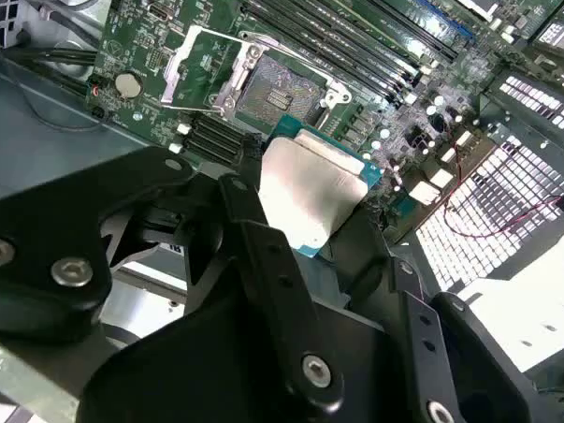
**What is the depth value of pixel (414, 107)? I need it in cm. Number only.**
31.2

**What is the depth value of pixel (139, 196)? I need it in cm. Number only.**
8.6

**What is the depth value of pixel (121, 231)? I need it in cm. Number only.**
8.9

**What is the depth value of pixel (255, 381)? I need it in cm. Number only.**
6.3

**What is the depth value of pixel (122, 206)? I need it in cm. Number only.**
8.0

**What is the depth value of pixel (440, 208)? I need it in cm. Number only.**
32.6

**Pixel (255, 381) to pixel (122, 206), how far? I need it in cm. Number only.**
4.6

